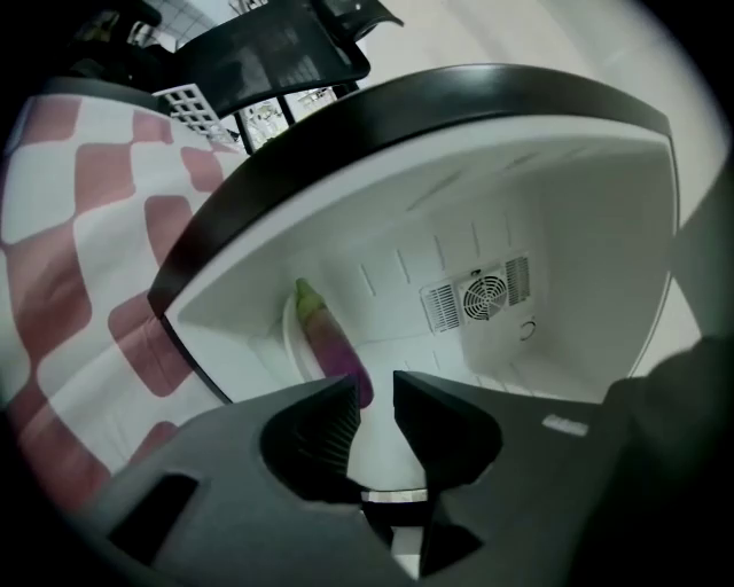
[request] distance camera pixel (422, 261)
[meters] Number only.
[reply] 0.254
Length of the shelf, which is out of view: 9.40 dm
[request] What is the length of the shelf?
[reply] The shelf is 9.40 dm long.
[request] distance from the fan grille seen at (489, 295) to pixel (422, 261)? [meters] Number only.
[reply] 0.135
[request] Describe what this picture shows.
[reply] A gripper reaches into an open white-lined container where a purple and green eggplant rests by a white plate, with a red and white checkered cloth alongside.
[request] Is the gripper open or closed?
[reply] The gripper is slightly open, with a narrow gap between its fingers.
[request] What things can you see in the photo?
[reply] I can see an eggplant, a white plate, a white-lined container with a dark rim and a fan grille, a checkered cloth, a black chair and a gripper.
